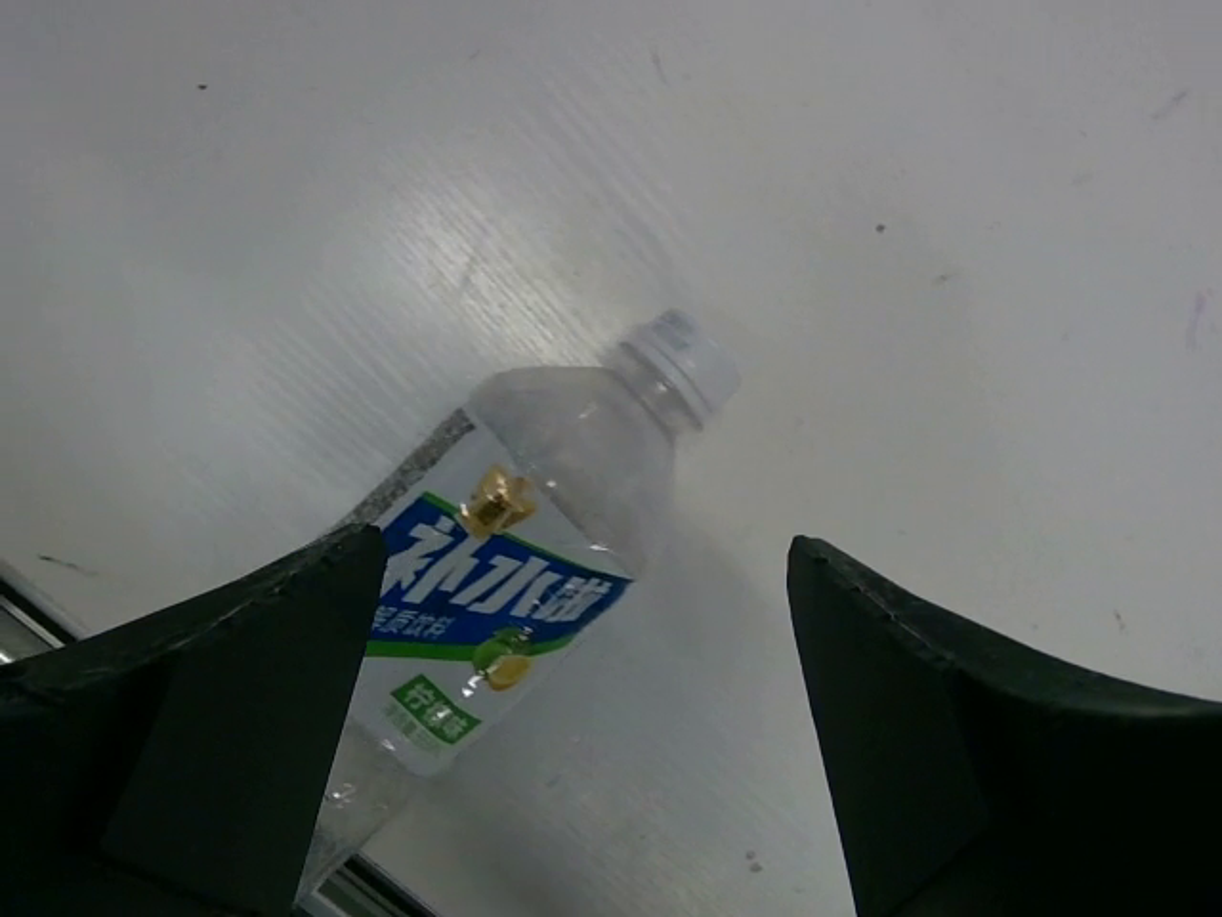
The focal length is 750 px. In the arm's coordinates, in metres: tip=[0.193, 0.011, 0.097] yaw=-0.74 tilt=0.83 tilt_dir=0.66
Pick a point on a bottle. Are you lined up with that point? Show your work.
Bottle: at (524, 516)
Spot straight below the gripper: (565, 529)
Gap right in the image ≈ -0.010 m
Gap up in the image ≈ 0.003 m
Image right, in the arm's axes = (cos(yaw), sin(yaw)) = (cos(-0.74), sin(-0.74)) = (0.738, -0.674)
Image up, in the arm's axes = (-sin(yaw), cos(yaw)) = (0.674, 0.738)
Move = gap right × image right + gap up × image up = -0.010 × (0.738, -0.674) + 0.003 × (0.674, 0.738) = (-0.005, 0.009) m
Goal = tip + move = (0.193, 0.011) + (-0.005, 0.009) = (0.188, 0.020) m
Length of the move = √((-0.005)² + 0.009²) = 0.010 m
Lined up (within 0.02 m)? 0.010 < 0.02, so yes
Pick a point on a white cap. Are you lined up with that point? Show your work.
White cap: at (701, 373)
Spot straight below the gripper: (565, 529)
Gap right in the image ≈ 0.046 m
Gap up in the image ≈ 0.039 m
Image right, in the arm's axes = (cos(yaw), sin(yaw)) = (cos(-0.74), sin(-0.74)) = (0.738, -0.674)
Image up, in the arm's axes = (-sin(yaw), cos(yaw)) = (0.674, 0.738)
Move = gap right × image right + gap up × image up = 0.046 × (0.738, -0.674) + 0.039 × (0.674, 0.738) = (0.060, -0.002) m
Goal = tip + move = (0.193, 0.011) + (0.060, -0.002) = (0.253, 0.009) m
Length of the move = √(0.060² + (-0.002)²) = 0.060 m
Lined up (within 0.02 m)? 0.060 ≥ 0.02, so no
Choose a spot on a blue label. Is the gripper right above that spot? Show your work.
Blue label: at (461, 591)
Spot straight below the gripper: (565, 529)
Gap right in the image ≈ -0.024 m
Gap up in the image ≈ -0.014 m
Image right, in the arm's axes = (cos(yaw), sin(yaw)) = (cos(-0.74), sin(-0.74)) = (0.738, -0.674)
Image up, in the arm's axes = (-sin(yaw), cos(yaw)) = (0.674, 0.738)
Move = gap right × image right + gap up × image up = -0.024 × (0.738, -0.674) + (-0.014) × (0.674, 0.738) = (-0.027, 0.006) m
Goal = tip + move = (0.193, 0.011) + (-0.027, 0.006) = (0.166, 0.017) m
Length of the move = √((-0.027)² + 0.006²) = 0.028 m
Lined up (within 0.02 m)? 0.028 ≥ 0.02, so no
